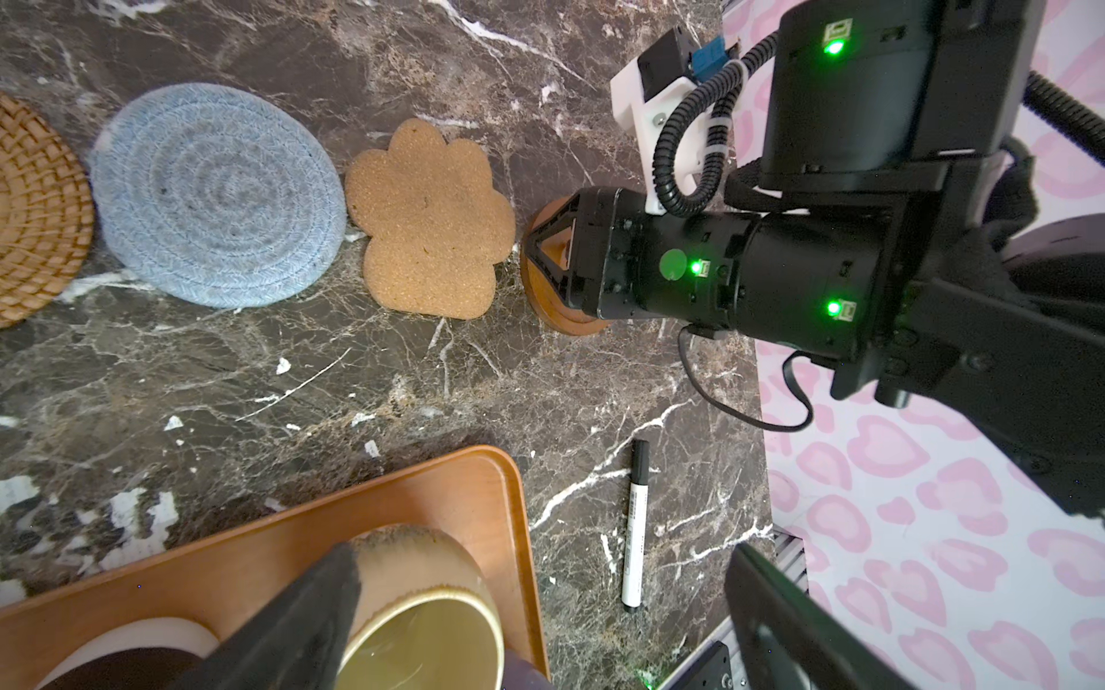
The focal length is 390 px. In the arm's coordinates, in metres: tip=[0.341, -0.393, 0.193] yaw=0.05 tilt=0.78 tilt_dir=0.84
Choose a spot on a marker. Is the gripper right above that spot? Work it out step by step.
Marker: pixel (639, 472)
Spot straight below the gripper: (367, 448)
Gap right in the picture ≈ 0.234 m
Gap up in the picture ≈ -0.046 m
Picture right, in the arm's axes = (cos(yaw), sin(yaw)) = (cos(0.05), sin(0.05)) = (0.999, 0.050)
Picture up, in the arm's axes = (-sin(yaw), cos(yaw)) = (-0.050, 0.999)
Move = gap right × picture right + gap up × picture up = 0.234 × (0.999, 0.050) + (-0.046) × (-0.050, 0.999) = (0.236, -0.034) m
Goal = tip + move = (0.341, -0.393) + (0.236, -0.034) = (0.577, -0.427) m
Length of the move = √(0.236² + (-0.034)²) = 0.238 m
Lined up (within 0.02 m)? 0.238 ≥ 0.02, so no
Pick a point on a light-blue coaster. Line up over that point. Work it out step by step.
Light-blue coaster: pixel (216, 185)
Spot straight below the gripper: (367, 448)
Gap right in the picture ≈ -0.076 m
Gap up in the picture ≈ 0.135 m
Picture right, in the arm's axes = (cos(yaw), sin(yaw)) = (cos(0.05), sin(0.05)) = (0.999, 0.050)
Picture up, in the arm's axes = (-sin(yaw), cos(yaw)) = (-0.050, 0.999)
Move = gap right × picture right + gap up × picture up = -0.076 × (0.999, 0.050) + 0.135 × (-0.050, 0.999) = (-0.083, 0.131) m
Goal = tip + move = (0.341, -0.393) + (-0.083, 0.131) = (0.258, -0.262) m
Length of the move = √((-0.083)² + 0.131²) = 0.155 m
Lined up before moving (within 0.02 m)? 0.155 ≥ 0.02, so no
